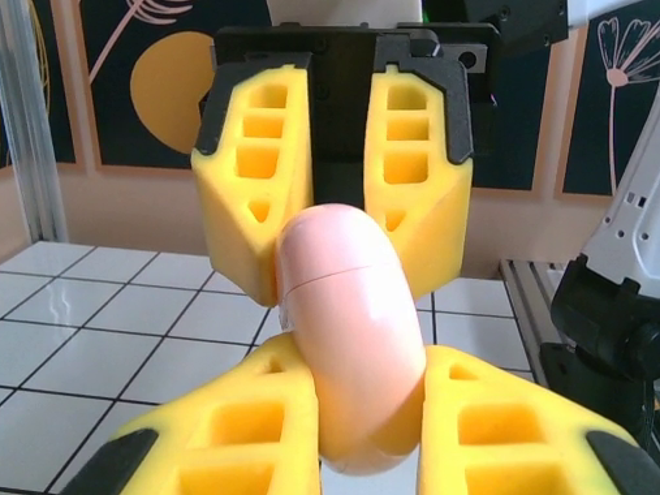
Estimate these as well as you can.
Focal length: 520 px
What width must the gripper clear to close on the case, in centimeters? Approximately 1.9 centimetres.
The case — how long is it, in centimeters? Around 4.3 centimetres, longest side.
